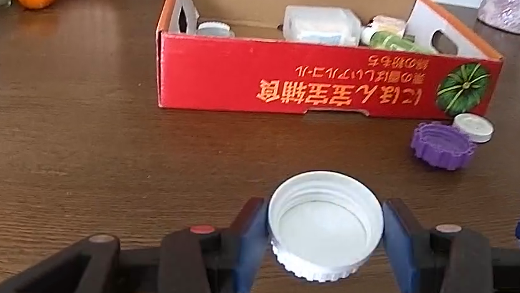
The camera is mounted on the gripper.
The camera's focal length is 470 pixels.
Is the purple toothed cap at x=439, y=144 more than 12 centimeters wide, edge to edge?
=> Nope.
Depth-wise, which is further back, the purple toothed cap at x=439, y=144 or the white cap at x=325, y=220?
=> The purple toothed cap.
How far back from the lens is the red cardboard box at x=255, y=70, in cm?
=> ~37.8 centimeters.
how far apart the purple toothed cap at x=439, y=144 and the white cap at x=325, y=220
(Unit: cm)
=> ~24.0 centimeters.
